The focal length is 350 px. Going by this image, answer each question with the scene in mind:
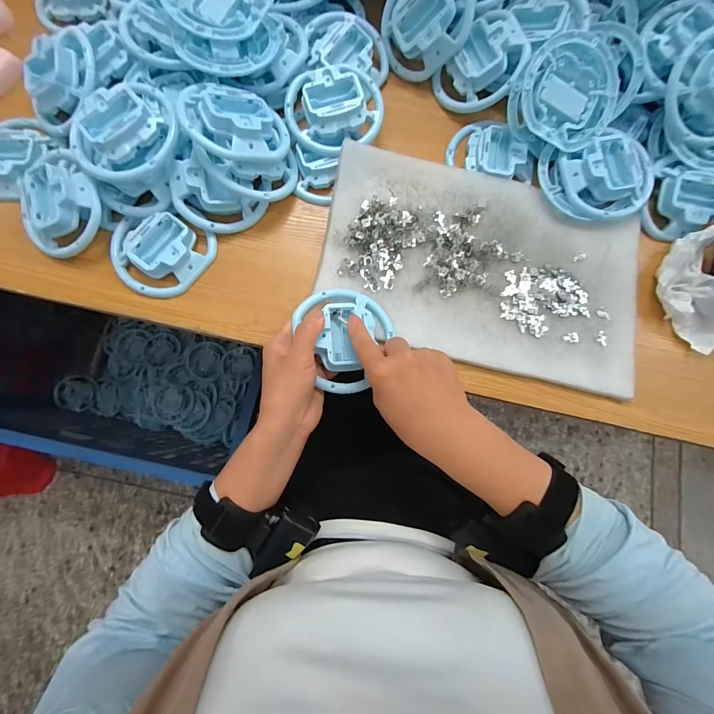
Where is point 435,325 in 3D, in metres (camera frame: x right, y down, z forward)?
(0.080, -0.032, 0.360)

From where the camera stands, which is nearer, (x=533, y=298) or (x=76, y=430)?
(x=533, y=298)

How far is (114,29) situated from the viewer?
0.360 meters

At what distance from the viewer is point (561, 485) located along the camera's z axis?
256mm

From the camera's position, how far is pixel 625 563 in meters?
0.231

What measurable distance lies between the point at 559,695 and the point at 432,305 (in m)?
0.292

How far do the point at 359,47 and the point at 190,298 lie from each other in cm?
33.8

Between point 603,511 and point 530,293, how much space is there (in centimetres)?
21.1

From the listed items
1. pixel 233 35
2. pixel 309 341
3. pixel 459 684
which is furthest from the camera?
pixel 233 35

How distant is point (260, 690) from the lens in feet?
0.555

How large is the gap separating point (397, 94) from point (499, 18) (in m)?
0.121

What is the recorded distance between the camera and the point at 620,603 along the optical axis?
0.739ft

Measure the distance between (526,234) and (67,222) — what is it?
0.466 meters

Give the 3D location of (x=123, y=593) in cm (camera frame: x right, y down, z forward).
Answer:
(-18.0, 18.3, 27.2)

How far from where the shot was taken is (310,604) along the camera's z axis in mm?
211

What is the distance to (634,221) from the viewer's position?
0.385 metres

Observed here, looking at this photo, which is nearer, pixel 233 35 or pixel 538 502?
pixel 538 502

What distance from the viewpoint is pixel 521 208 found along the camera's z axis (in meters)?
0.386

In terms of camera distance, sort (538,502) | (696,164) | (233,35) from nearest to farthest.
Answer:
(538,502) → (233,35) → (696,164)

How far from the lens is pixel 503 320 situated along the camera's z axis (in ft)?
1.193

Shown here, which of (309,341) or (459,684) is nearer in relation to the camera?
(459,684)

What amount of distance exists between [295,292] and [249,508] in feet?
0.681

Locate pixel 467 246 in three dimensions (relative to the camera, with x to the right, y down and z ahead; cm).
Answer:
(11.7, -11.7, 37.4)
